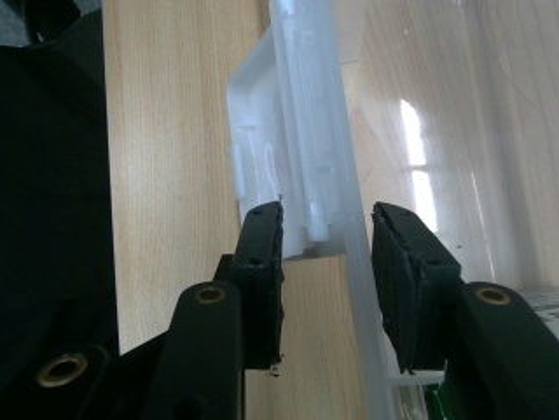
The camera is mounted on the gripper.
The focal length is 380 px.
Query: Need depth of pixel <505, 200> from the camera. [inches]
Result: 6.6 inches, roughly.
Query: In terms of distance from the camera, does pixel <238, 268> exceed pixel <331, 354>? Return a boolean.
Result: False
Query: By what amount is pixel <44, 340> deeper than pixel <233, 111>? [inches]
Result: By about 2.3 inches.
